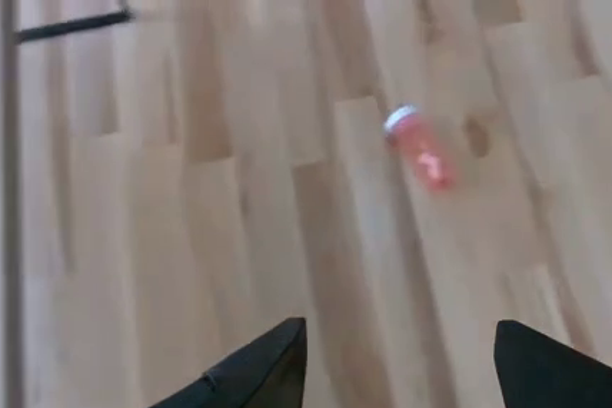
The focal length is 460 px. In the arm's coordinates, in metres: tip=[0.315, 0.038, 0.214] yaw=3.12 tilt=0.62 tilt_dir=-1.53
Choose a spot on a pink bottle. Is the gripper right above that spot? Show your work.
Pink bottle: at (418, 146)
Spot straight below the gripper: (399, 373)
Gap right in the picture ≈ 0.019 m
Gap up in the picture ≈ 0.173 m
Picture right, in the arm's axes = (cos(yaw), sin(yaw)) = (cos(3.12), sin(3.12)) = (-1.000, 0.022)
Picture up, in the arm's axes = (-sin(yaw), cos(yaw)) = (-0.022, -1.000)
Move = gap right × picture right + gap up × picture up = 0.019 × (-1.000, 0.022) + 0.173 × (-0.022, -1.000) = (-0.023, -0.173) m
Target = tip + move = (0.315, 0.038) + (-0.023, -0.173) = (0.292, -0.135) m
Length of the move = √((-0.023)² + (-0.173)²) = 0.175 m
Lined up (within 0.02 m)? 0.175 ≥ 0.02, so no
